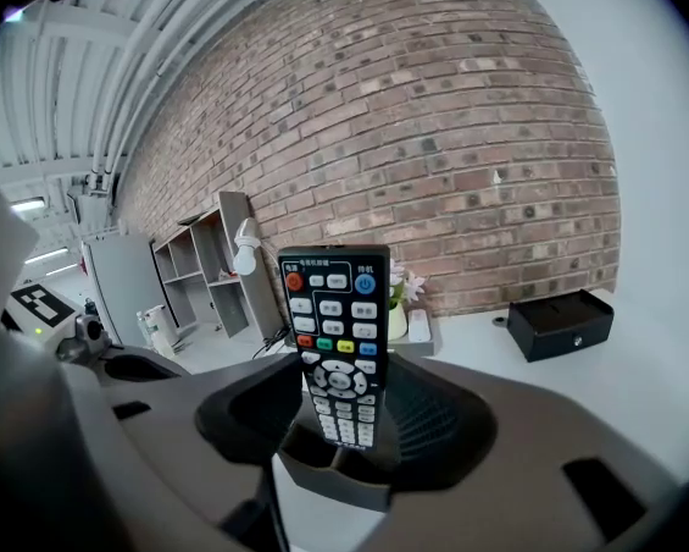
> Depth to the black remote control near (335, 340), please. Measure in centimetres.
That's 8.9 centimetres.
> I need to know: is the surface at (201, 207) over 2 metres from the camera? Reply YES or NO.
NO
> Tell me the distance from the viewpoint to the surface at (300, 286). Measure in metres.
Maybe 0.085 metres.
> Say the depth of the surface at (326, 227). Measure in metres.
The surface at (326, 227) sits about 0.603 metres away.
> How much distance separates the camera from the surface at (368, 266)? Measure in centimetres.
Approximately 7.4 centimetres.
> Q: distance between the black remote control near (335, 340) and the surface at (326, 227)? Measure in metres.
roughly 0.552 metres
